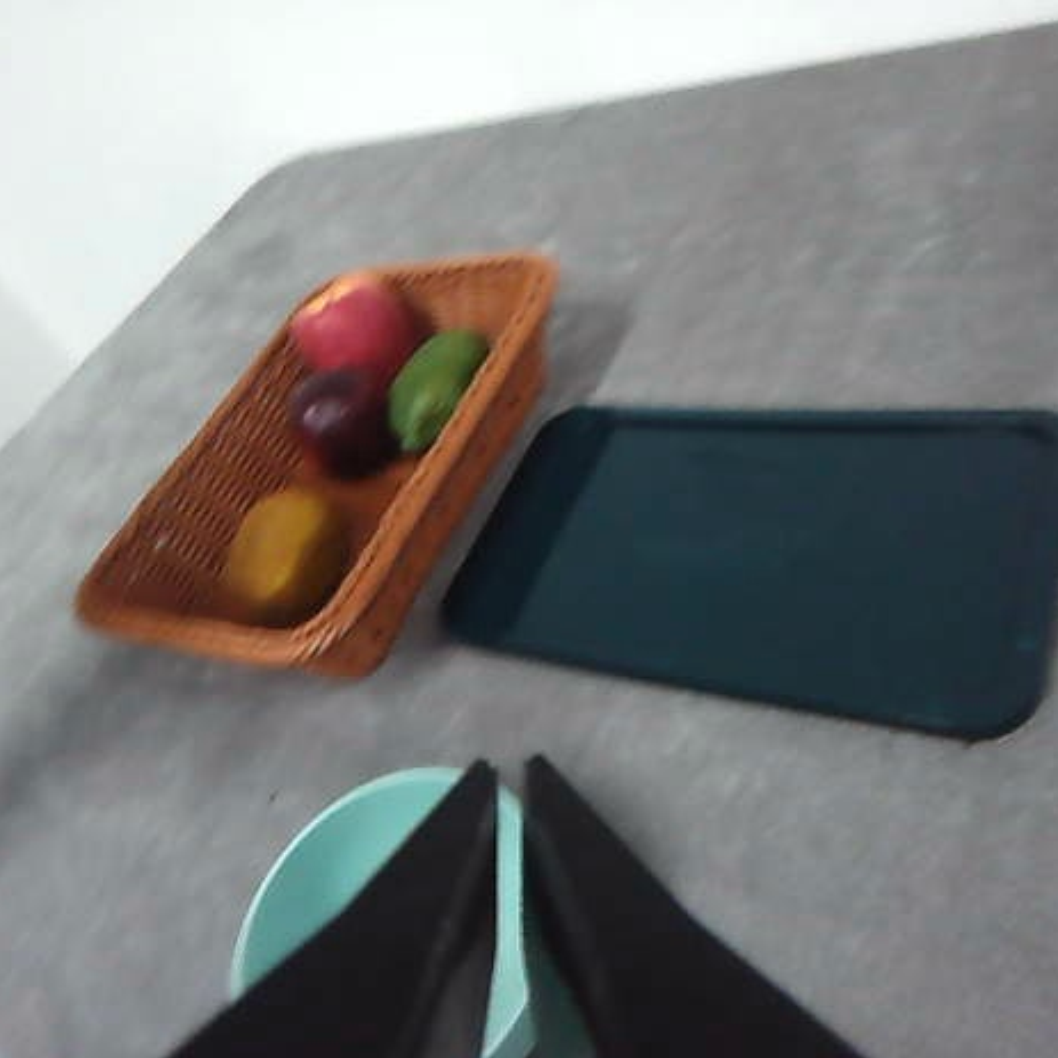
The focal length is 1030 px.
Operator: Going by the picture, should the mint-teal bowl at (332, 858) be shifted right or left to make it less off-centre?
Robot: Right
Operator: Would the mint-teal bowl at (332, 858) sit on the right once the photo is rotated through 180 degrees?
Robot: Yes
